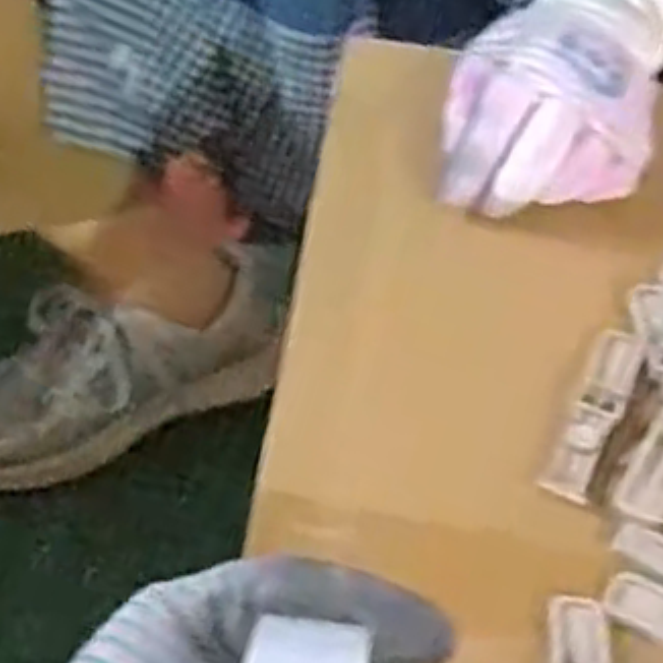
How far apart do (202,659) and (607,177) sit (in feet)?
1.189

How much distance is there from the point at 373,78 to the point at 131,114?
0.829ft

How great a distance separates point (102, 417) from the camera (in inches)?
35.99

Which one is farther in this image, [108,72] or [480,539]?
[108,72]

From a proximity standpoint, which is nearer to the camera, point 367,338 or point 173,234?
point 367,338

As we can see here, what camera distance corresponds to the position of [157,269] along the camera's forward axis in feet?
2.995

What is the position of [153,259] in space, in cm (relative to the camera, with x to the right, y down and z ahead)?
(-12.2, -5.0, 91.0)

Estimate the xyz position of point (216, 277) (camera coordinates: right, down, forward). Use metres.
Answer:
(-0.082, -0.038, 0.943)

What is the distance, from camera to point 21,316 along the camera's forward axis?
2.987ft

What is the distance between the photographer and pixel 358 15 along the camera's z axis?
86.9 centimetres

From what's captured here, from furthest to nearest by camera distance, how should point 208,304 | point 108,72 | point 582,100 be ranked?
point 208,304 > point 108,72 > point 582,100

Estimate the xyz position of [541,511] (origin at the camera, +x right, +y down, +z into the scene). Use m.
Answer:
(0.091, 0.078, 0.562)

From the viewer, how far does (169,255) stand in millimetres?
915

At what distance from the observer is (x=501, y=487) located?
0.565 m

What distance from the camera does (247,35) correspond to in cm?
89.2

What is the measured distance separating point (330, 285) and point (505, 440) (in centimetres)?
10.9

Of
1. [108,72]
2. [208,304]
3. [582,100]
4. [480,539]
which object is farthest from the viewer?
[208,304]

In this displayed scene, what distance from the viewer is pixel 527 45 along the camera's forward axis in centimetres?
64.1

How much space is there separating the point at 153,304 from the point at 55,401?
0.094 m

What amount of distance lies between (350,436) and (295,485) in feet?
0.137

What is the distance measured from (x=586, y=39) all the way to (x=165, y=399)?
430 millimetres

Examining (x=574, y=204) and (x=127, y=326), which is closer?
(x=574, y=204)

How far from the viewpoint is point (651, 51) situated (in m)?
0.691
